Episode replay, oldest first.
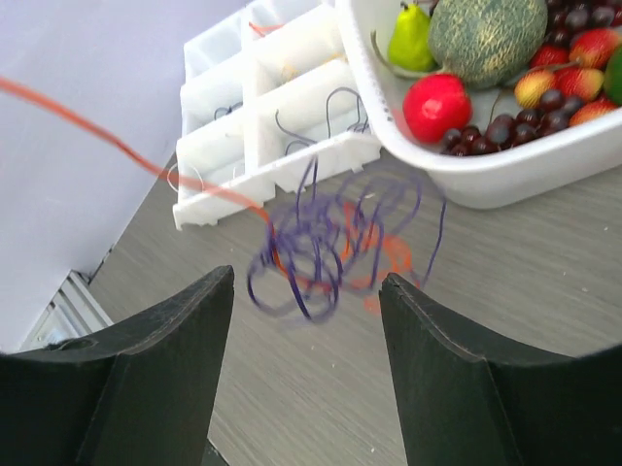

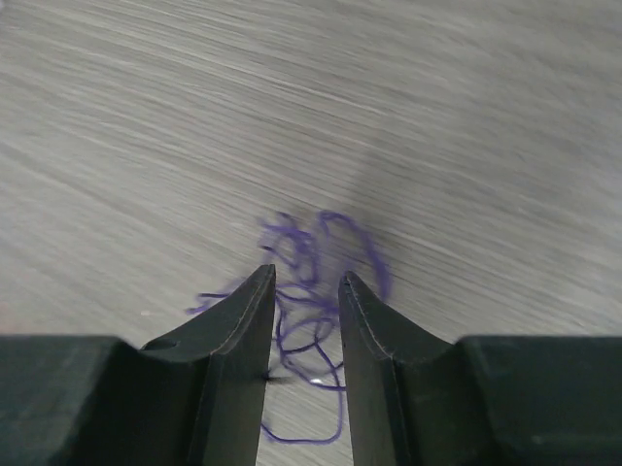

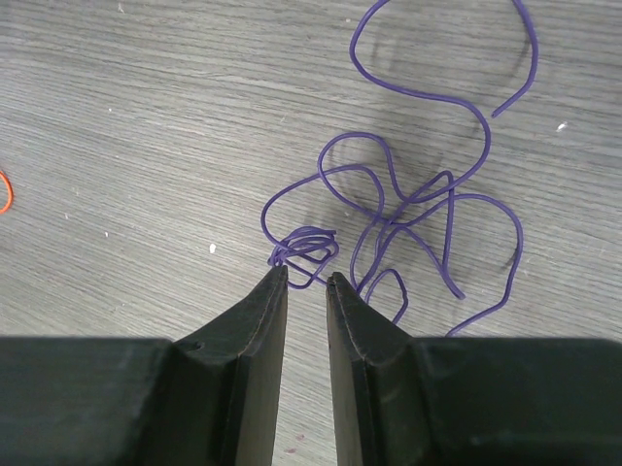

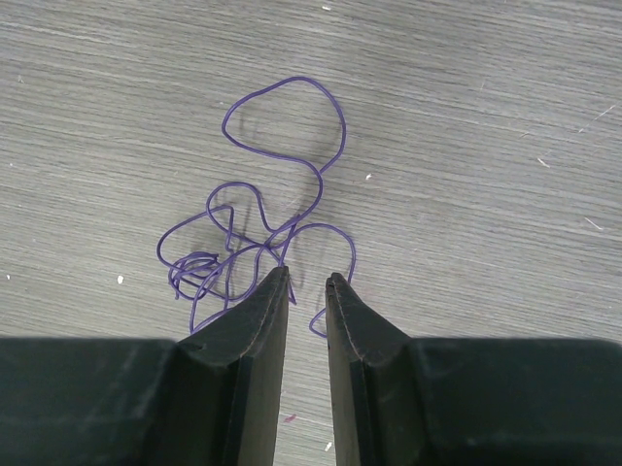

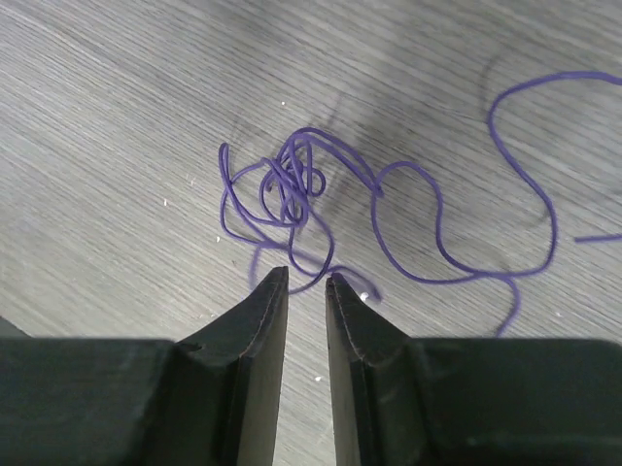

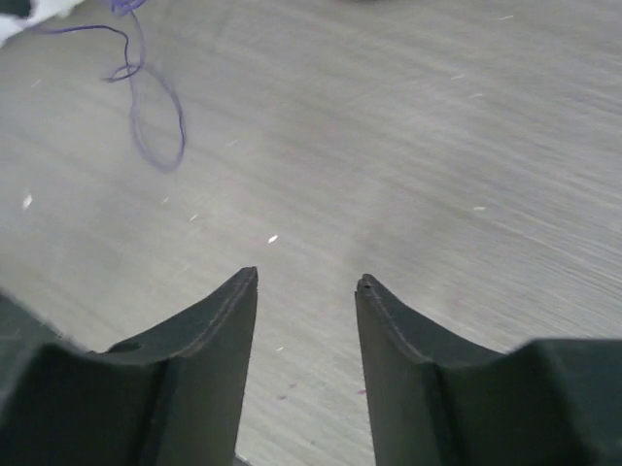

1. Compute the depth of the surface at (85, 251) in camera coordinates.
38.3cm.
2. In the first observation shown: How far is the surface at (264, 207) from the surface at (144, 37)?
41.1cm.
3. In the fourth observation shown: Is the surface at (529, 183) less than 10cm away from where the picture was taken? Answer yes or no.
No.
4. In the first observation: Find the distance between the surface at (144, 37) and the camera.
68.7cm.
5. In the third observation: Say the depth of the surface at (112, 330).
26.9cm.
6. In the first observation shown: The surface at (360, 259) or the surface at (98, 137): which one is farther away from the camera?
The surface at (98, 137).
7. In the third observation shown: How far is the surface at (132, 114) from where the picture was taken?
20.6cm.
